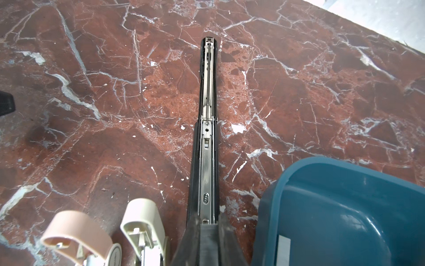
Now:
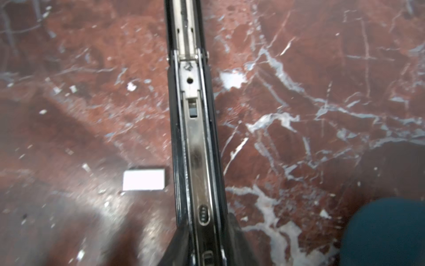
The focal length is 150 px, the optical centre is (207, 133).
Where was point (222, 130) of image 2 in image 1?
[232, 155]
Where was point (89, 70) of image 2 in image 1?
[161, 117]
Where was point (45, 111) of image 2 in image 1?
[135, 136]
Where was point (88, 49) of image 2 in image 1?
[162, 107]
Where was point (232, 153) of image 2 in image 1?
[237, 169]
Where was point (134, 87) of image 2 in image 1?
[184, 128]
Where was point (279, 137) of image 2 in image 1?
[265, 163]
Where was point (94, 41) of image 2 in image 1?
[166, 103]
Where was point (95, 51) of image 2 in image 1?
[166, 108]
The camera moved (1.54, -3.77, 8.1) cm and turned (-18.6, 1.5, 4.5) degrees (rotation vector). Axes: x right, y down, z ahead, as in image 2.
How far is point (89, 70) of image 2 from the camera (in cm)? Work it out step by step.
Match in image 1: (161, 117)
Lens distortion: small
With the camera's turn undone = (161, 117) rotated by (18.6, -1.5, -4.5) degrees = (149, 68)
Shift in x = 149 - 89 = 60 px
Pixels from centre = 149 - 207 = -58 px
Depth = (focal length * move right - pixels from centre * move ahead) / shift = (150 * 1.54 - (-58) * 8.1) / 60 = (231 - (-469.8)) / 60 = 700.8 / 60 = 11.7 cm
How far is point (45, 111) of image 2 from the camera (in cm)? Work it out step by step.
Match in image 1: (135, 136)
Lens distortion: small
With the camera's turn undone = (135, 136) rotated by (18.6, -1.5, -4.5) degrees = (125, 92)
Shift in x = 125 - 45 = 80 px
Pixels from centre = 125 - 207 = -82 px
Depth = (focal length * move right - pixels from centre * move ahead) / shift = (150 * 1.54 - (-82) * 8.1) / 80 = (231 - (-664.2)) / 80 = 895.2 / 80 = 11.2 cm
